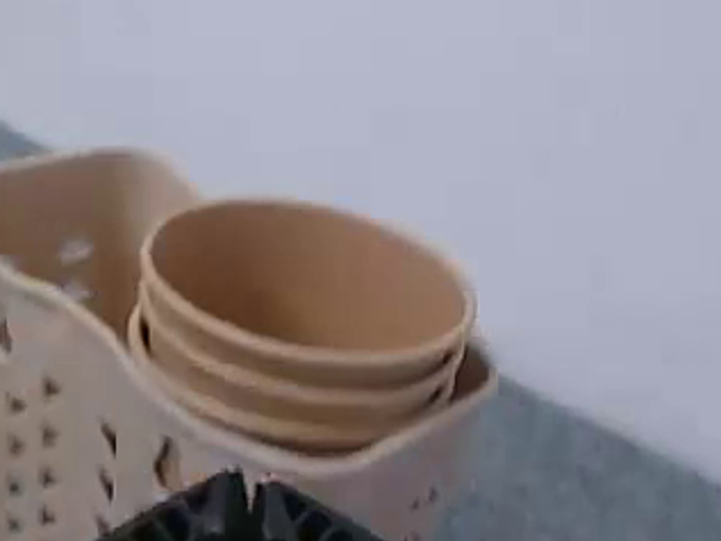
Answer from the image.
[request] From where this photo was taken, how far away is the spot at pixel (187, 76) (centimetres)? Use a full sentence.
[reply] Measured from the camera, the spot at pixel (187, 76) is 56.0 cm away.
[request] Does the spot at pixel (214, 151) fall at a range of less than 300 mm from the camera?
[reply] No.
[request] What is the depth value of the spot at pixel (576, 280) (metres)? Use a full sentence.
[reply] Along the camera's viewing axis, the spot at pixel (576, 280) is 0.485 m out.
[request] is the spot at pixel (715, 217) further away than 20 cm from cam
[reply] Yes.
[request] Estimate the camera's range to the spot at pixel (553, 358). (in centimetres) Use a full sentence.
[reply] The spot at pixel (553, 358) sits 50.5 cm from the camera.
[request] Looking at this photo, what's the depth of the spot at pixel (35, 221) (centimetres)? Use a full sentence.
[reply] The depth of the spot at pixel (35, 221) is 29.3 cm.
